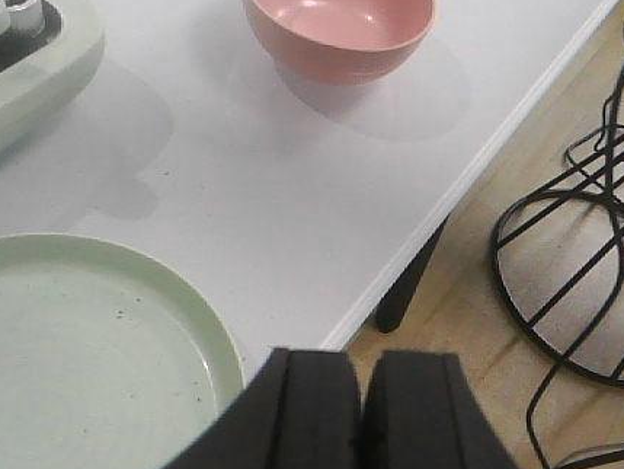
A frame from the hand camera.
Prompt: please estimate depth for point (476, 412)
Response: 9.4 centimeters

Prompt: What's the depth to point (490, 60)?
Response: 56.3 centimeters

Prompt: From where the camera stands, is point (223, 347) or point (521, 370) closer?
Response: point (223, 347)

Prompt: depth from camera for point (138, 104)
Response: 46.3 centimeters

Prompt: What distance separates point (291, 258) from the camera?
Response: 41.4 centimeters

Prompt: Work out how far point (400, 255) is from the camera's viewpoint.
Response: 43.0 centimeters

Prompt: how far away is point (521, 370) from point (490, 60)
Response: 89.0 centimeters

